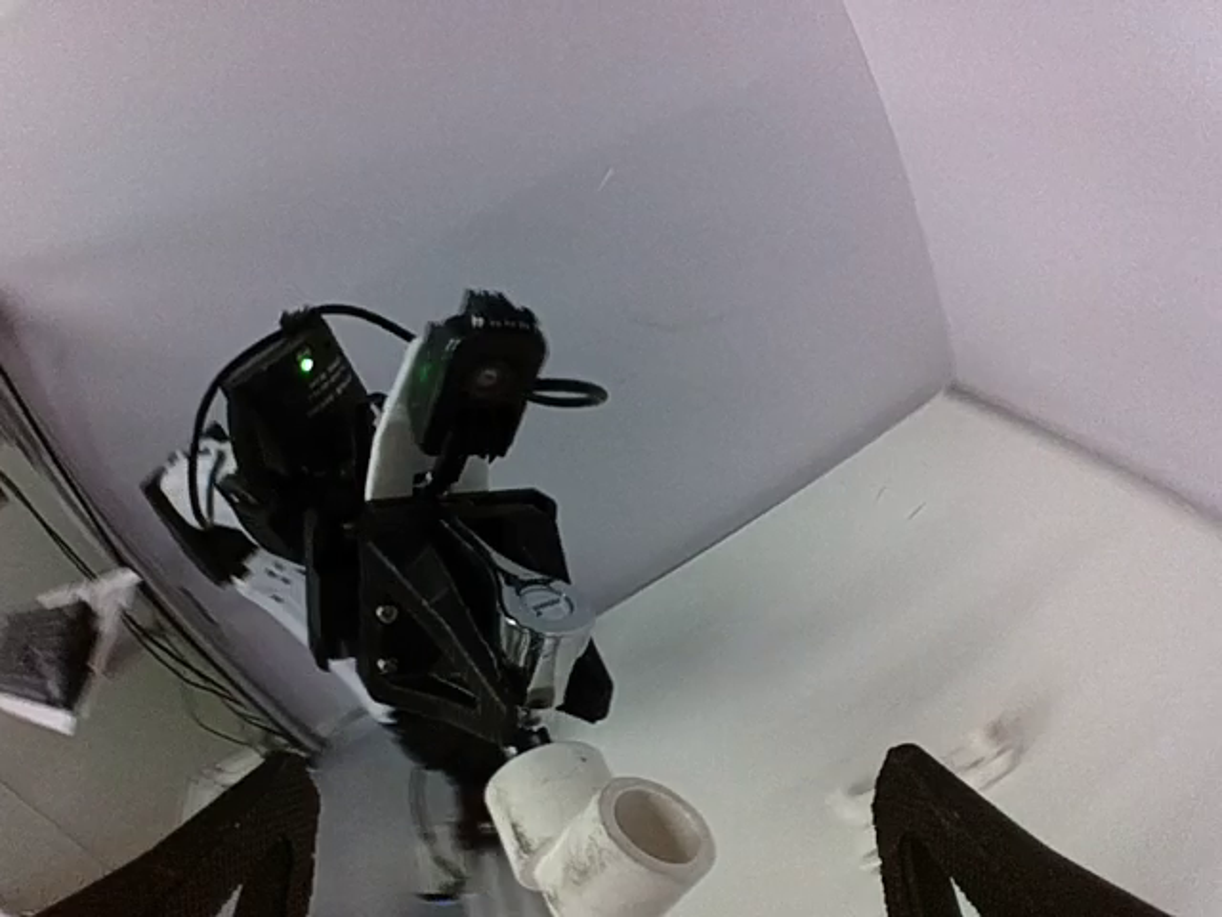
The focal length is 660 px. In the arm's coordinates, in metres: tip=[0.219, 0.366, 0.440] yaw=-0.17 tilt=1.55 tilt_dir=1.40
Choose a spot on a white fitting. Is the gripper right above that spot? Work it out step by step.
White fitting: at (604, 845)
Where the gripper would land: below the picture
Error right in the picture ≈ -0.019 m
Error up in the picture ≈ 0.021 m
Picture right, in the arm's axes = (cos(yaw), sin(yaw)) = (cos(-0.17), sin(-0.17)) = (0.986, -0.169)
Picture up, in the arm's axes = (-sin(yaw), cos(yaw)) = (0.169, 0.986)
Move = error right * picture right + error up * picture up = -0.019 * (0.986, -0.169) + 0.021 * (0.169, 0.986) = (-0.015, 0.024) m
New position = tip + move = (0.219, 0.366) + (-0.015, 0.024) = (0.204, 0.390) m
Length of the move = sqrt((-0.015)^2 + 0.024^2) = 0.028 m
Lined up (within 0.02 m)? 0.028 >= 0.02, so no
